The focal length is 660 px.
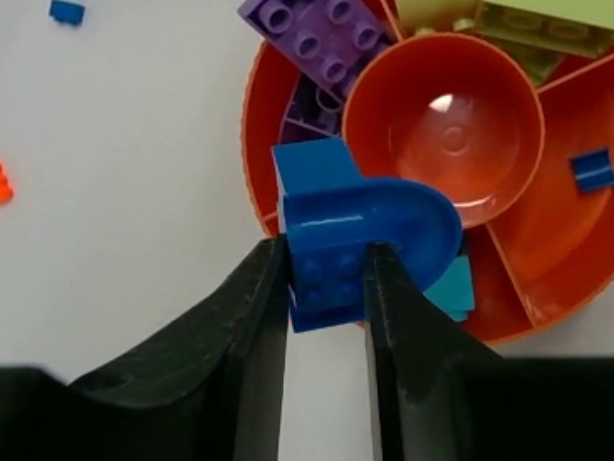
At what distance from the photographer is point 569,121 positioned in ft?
0.886

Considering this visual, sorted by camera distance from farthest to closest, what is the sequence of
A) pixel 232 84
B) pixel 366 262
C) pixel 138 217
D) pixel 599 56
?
pixel 138 217
pixel 232 84
pixel 599 56
pixel 366 262

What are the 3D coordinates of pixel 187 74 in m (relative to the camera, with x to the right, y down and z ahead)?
(-0.062, -0.082, 0.343)

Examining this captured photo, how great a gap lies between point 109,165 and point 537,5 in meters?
0.244

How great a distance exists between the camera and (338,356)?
0.338m

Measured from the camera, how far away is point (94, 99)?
0.359 metres

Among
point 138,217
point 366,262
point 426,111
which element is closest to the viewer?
point 366,262

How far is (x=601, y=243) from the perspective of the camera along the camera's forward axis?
24.5 cm

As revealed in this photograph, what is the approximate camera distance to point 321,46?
216mm

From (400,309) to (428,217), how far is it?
0.166 feet

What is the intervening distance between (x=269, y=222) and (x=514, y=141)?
3.63 inches

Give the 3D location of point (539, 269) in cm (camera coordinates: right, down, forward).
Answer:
(9.7, 1.6, 27.1)

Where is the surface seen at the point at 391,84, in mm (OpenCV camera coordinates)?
(29, -50, 222)

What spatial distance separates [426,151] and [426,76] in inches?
1.71

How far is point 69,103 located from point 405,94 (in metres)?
0.208

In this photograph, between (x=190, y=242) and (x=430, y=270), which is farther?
(x=190, y=242)

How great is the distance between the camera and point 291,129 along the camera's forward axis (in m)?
0.262

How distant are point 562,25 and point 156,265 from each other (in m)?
0.239

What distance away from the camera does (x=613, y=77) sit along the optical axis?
23.2 centimetres

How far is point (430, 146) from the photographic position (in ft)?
0.872

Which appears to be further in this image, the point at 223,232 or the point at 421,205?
the point at 223,232

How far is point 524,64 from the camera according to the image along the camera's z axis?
0.238 m
